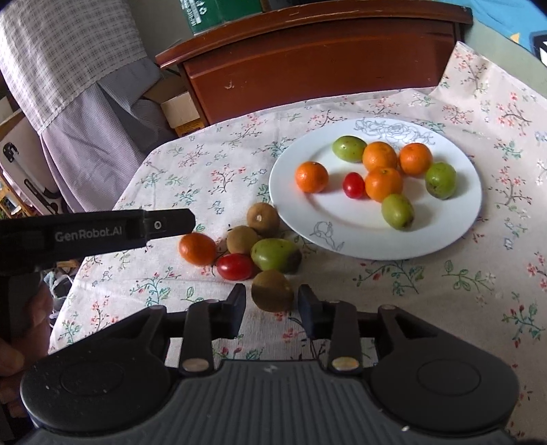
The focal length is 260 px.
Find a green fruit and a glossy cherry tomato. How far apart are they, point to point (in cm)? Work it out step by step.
Green fruit: at (275, 255), depth ~ 17.4 cm
Glossy cherry tomato: at (235, 267), depth ~ 18.5 cm
Offset in the image plane ~ 3.1 cm
Depth offset = 18.5 - 17.4 = 1.1 cm
Total distance = sqrt(offset in the image plane**2 + depth offset**2) = sqrt(3.1**2 + 1.1**2) = 3.3 cm
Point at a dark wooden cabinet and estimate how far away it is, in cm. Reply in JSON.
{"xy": [325, 68], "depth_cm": 31.1}
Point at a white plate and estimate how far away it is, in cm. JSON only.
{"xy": [376, 246], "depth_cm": 16.3}
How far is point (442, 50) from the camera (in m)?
0.241
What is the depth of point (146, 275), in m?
0.225
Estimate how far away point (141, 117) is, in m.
0.480
